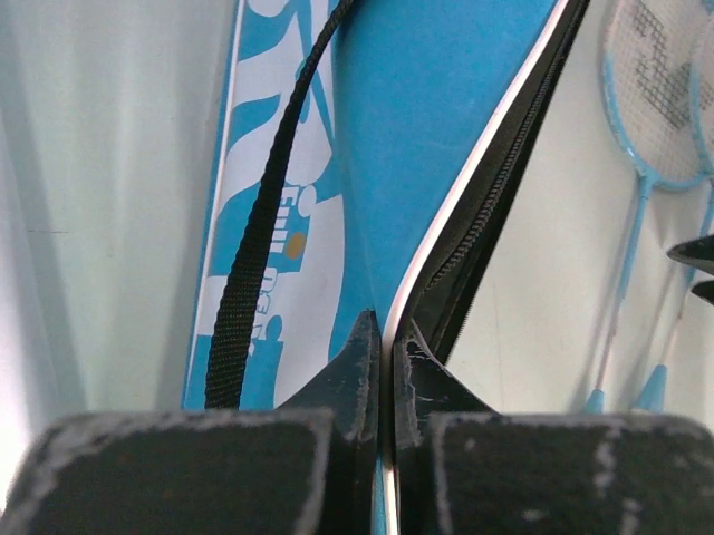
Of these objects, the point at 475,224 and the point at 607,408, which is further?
the point at 607,408

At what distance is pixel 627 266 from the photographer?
1.379ft

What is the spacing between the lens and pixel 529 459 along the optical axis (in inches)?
1.24

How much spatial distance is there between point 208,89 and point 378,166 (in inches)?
7.22

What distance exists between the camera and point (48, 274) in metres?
0.246

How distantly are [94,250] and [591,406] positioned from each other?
1.245 feet

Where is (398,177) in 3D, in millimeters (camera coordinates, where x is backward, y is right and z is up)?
(-131, 12, 24)

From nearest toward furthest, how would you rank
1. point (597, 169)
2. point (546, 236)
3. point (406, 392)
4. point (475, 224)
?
point (406, 392), point (475, 224), point (546, 236), point (597, 169)

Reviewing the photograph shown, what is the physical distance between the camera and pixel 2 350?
0.238 metres

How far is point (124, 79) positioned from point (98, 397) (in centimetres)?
16.6

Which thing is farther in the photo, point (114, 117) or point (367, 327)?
point (114, 117)

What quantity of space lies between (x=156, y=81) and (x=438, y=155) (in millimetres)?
208

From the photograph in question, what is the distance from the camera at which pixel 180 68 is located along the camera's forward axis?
275 mm

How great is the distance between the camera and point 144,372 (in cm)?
26.1

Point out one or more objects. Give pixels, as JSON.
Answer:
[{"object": "black strap", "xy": [254, 245]}]

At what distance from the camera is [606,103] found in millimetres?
417

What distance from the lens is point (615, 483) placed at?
0.098 ft

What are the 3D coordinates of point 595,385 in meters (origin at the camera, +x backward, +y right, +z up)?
(-0.397, 0.206, -0.102)
